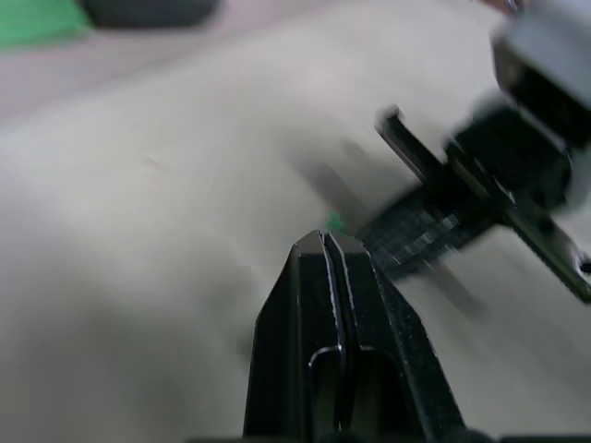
Compared with the spot at (x=575, y=265), is the spot at (x=259, y=351) closer to the camera?
yes
Please report the distance between the lens and the spot at (x=452, y=170).
approx. 15.1 cm
Could you work out the distance between the spot at (x=575, y=265) and the spot at (x=408, y=191)?
approx. 6.7 cm
distance from camera to the spot at (x=492, y=188)?
approx. 13.7 cm
The spot at (x=408, y=191) — depth?
approx. 15.8 cm
How far apart are the spot at (x=259, y=351) and the spot at (x=452, y=170) in real space, point to point?
approx. 12.2 cm
Tell me the distance between the camera and the spot at (x=166, y=236).
approx. 16.2 cm
the depth at the spot at (x=381, y=236)?
approx. 15.2 cm
